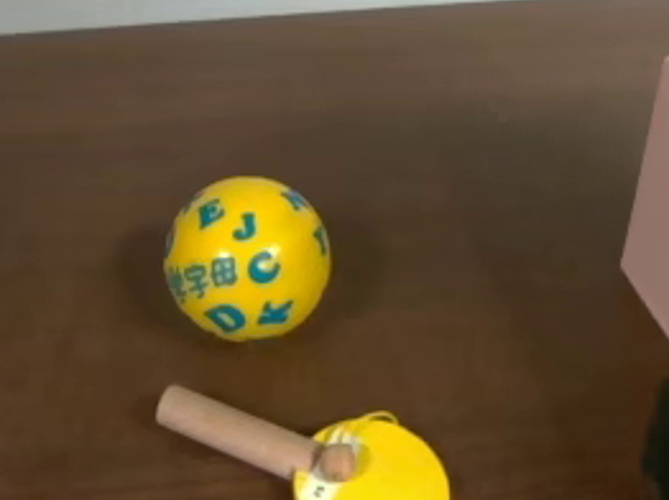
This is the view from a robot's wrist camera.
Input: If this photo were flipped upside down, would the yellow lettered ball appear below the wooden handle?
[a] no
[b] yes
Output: b
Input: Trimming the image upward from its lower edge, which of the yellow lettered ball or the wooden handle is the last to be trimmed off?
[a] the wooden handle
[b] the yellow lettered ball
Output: b
